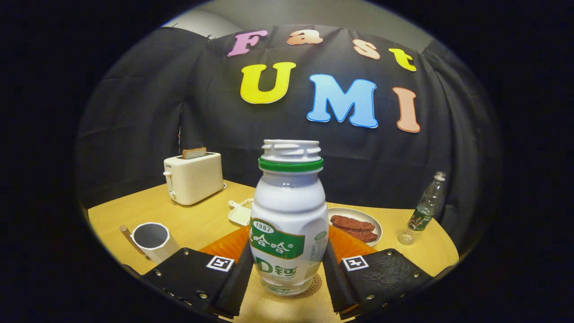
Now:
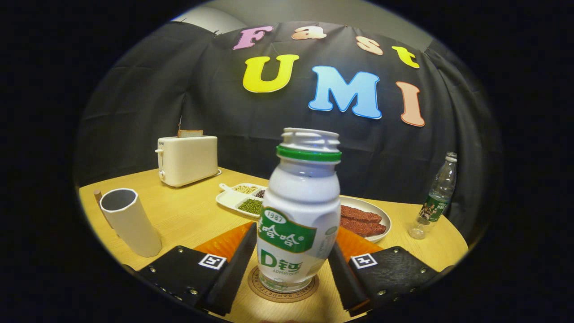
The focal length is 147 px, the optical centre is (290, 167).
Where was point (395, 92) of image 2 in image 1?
[391, 98]
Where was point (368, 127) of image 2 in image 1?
[364, 136]
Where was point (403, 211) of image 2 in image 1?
[396, 217]
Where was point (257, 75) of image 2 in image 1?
[254, 85]
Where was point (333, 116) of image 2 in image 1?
[331, 127]
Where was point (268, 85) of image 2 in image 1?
[266, 95]
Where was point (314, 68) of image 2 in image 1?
[311, 77]
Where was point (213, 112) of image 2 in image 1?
[212, 123]
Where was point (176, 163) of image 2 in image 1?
[186, 184]
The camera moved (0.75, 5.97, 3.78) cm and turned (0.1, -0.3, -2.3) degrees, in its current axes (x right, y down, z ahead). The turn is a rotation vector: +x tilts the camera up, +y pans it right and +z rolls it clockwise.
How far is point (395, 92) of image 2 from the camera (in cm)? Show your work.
Same point in image 1: (391, 98)
Lens distortion: too large to triangulate
Estimated depth ≈ 51.2 cm
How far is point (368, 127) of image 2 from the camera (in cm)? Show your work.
Same point in image 1: (364, 136)
Lens distortion: too large to triangulate
Estimated depth ≈ 58.7 cm
